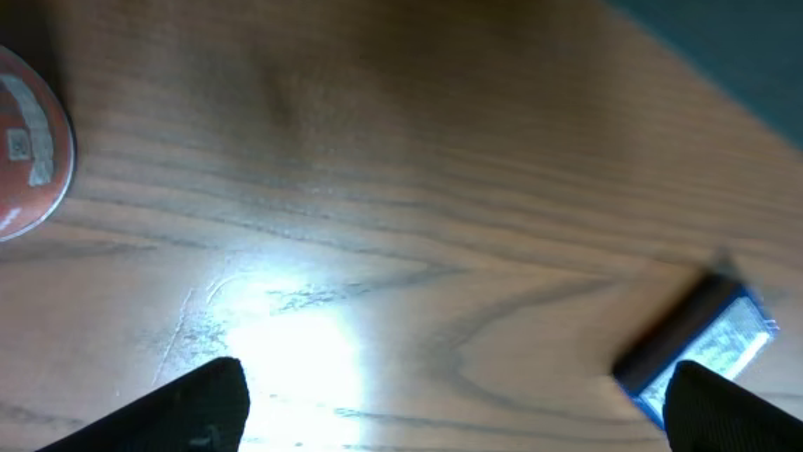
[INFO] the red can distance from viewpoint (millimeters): 130
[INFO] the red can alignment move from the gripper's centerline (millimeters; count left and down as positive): [+120, -39]
